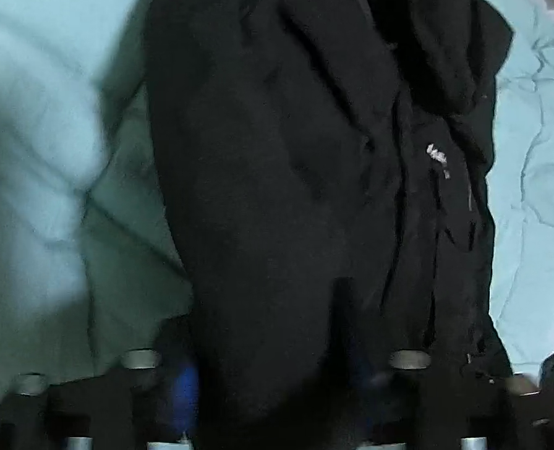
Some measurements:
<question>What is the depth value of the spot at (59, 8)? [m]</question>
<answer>0.115</answer>
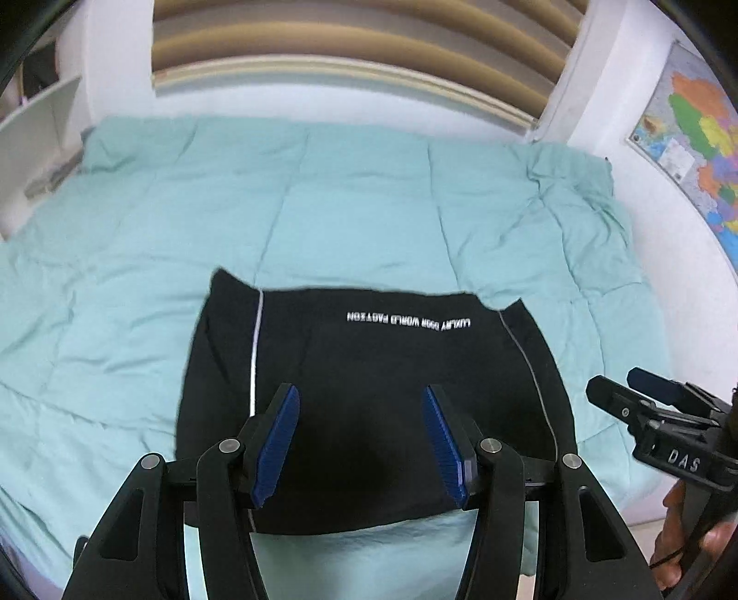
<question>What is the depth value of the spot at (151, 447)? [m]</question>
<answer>0.257</answer>
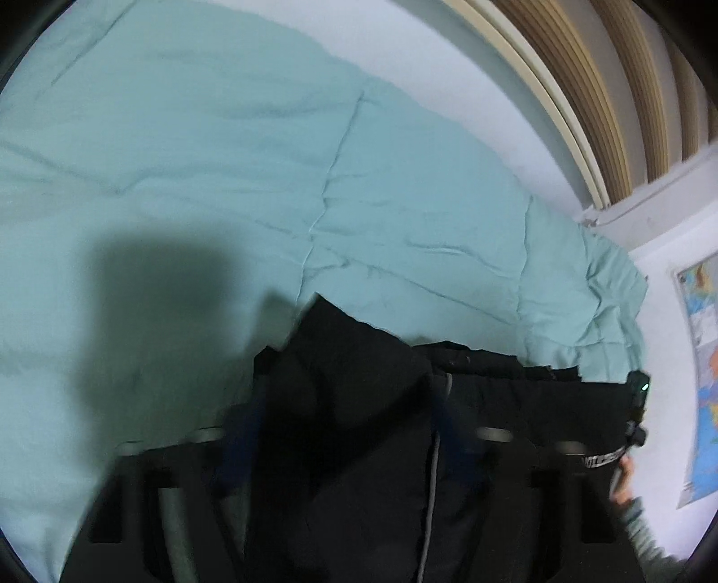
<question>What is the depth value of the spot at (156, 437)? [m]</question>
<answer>0.103</answer>
